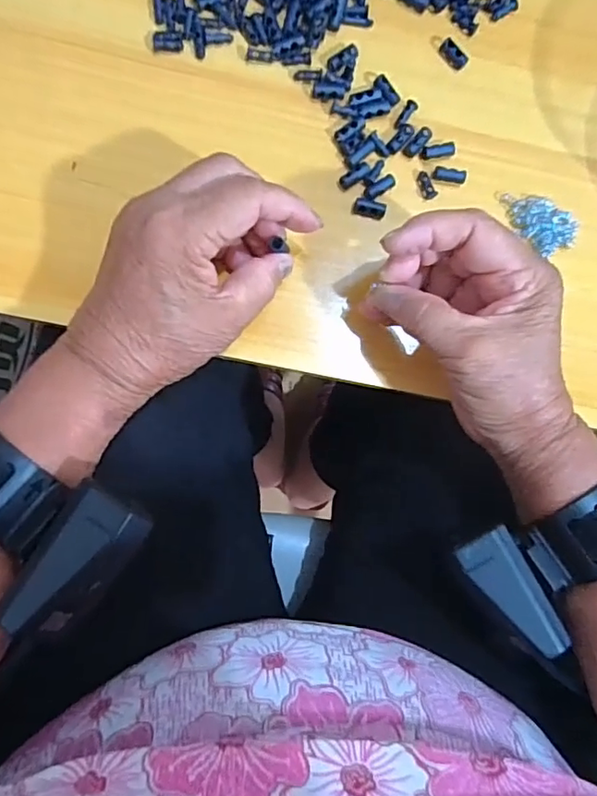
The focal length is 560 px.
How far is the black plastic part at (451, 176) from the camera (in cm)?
33.2
